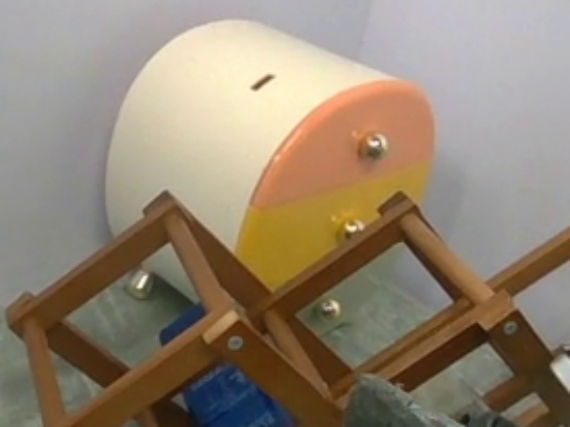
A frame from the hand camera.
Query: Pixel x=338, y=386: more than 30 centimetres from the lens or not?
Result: Yes.
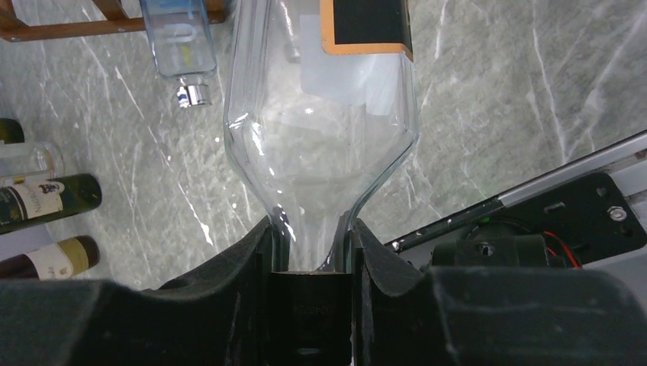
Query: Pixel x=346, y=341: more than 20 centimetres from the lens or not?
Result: No.
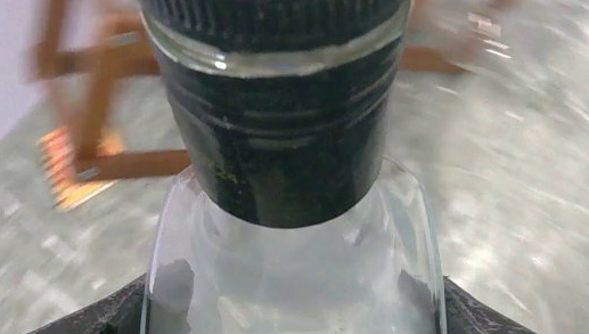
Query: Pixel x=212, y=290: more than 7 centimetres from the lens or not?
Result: Yes.
